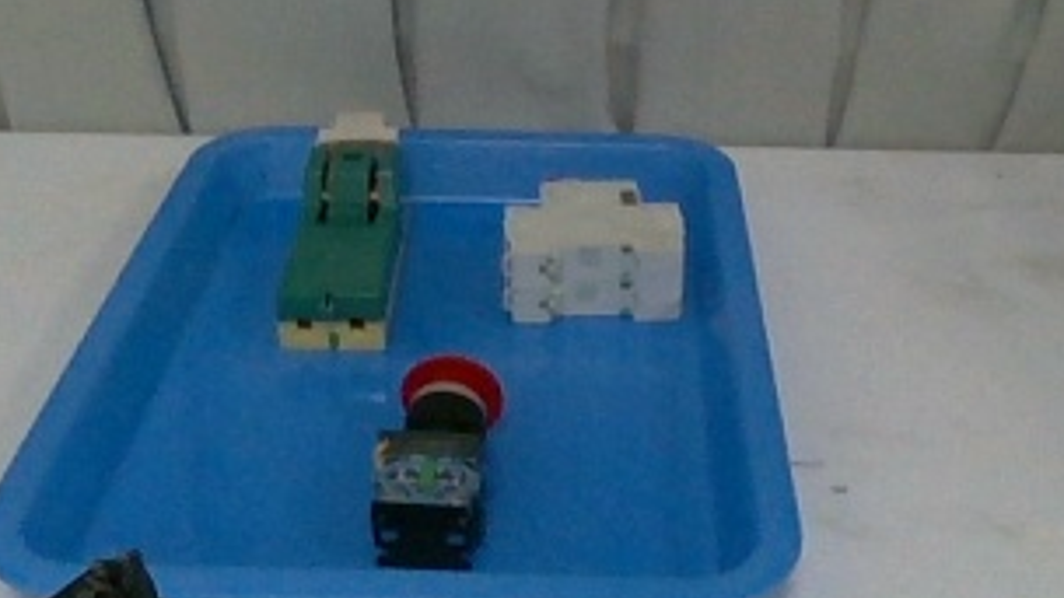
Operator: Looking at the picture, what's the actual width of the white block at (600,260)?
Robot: 7.6 cm.
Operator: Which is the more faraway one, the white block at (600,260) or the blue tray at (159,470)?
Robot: The white block.
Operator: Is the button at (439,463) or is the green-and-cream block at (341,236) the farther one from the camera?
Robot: The green-and-cream block.
